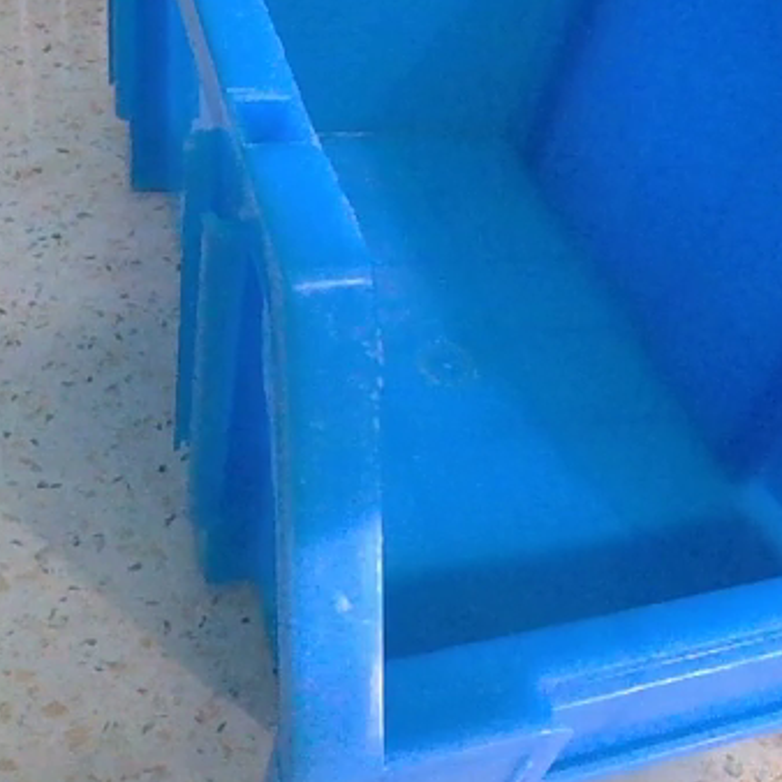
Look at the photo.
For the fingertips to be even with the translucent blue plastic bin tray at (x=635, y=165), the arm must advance 7.6 inches.
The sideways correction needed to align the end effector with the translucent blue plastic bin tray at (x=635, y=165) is 2.9 inches to the right.
